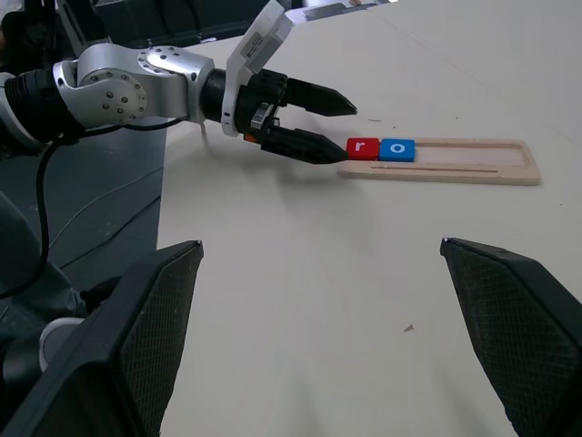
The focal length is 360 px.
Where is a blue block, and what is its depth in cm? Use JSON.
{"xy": [395, 149], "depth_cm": 33.0}
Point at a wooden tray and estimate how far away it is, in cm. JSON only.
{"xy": [446, 159], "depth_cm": 32.1}
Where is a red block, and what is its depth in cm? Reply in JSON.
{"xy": [362, 149], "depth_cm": 33.7}
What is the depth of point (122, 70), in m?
0.288
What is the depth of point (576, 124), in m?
0.335
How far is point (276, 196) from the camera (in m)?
0.320
